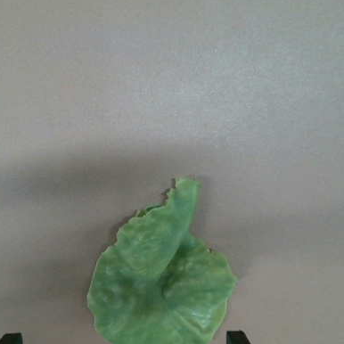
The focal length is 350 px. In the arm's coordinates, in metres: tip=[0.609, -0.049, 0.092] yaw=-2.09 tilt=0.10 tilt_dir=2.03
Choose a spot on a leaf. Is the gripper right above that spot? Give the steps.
Leaf: at (163, 284)
Spot straight below the gripper: (137, 271)
Offset right in the picture ≈ 0.018 m
Offset up in the picture ≈ -0.015 m
Picture right, in the arm's axes = (cos(yaw), sin(yaw)) = (cos(-2.09), sin(-2.09)) = (-0.496, -0.868)
Picture up, in the arm's axes = (-sin(yaw), cos(yaw)) = (0.868, -0.496)
Move = offset right * picture right + offset up * picture up = 0.018 * (-0.496, -0.868) + (-0.015) * (0.868, -0.496) = (-0.022, -0.008) m
New position = tip + move = (0.609, -0.049) + (-0.022, -0.008) = (0.587, -0.057) m
Length of the move = sqrt((-0.022)^2 + (-0.008)^2) = 0.023 m
Lined up (within 0.02 m)? 0.023 >= 0.02, so no
